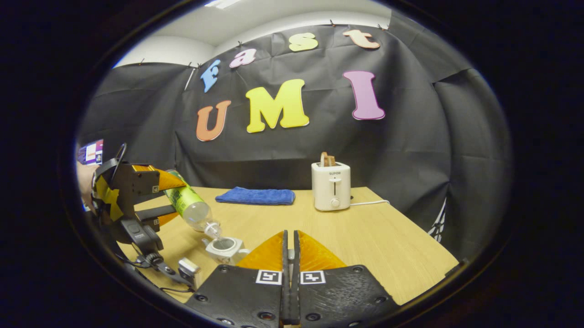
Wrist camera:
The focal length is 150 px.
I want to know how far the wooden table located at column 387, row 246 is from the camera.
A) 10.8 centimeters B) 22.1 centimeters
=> B) 22.1 centimeters
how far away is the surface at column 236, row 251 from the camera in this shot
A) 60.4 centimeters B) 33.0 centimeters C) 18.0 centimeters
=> C) 18.0 centimeters
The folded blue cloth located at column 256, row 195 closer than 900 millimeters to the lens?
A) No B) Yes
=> B) Yes
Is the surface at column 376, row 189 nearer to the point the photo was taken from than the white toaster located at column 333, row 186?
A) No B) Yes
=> A) No
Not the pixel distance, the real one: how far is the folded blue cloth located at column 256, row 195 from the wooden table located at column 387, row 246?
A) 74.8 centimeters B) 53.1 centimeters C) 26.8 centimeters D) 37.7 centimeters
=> B) 53.1 centimeters
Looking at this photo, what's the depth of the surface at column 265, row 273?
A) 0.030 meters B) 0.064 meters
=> B) 0.064 meters
